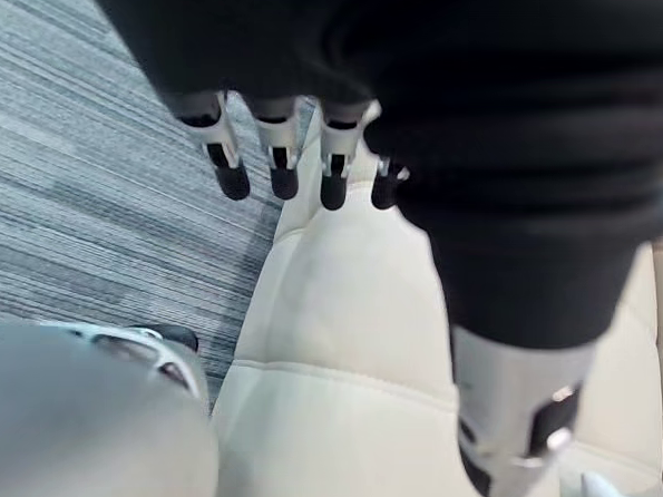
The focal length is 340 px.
What's the distance from my viewpoint to point (67, 201)? 530 millimeters
How much distance separates the camera from point (21, 493)? 103 millimeters
Is point (125, 176) nearer to the camera than point (636, 457), or the other way round? point (636, 457)
Give me the depth of point (37, 329). 157 millimeters
Find how much deeper point (110, 108) is than point (324, 67) in this image. 526 millimeters
need distance point (67, 201) to point (125, 176) 91 millimeters
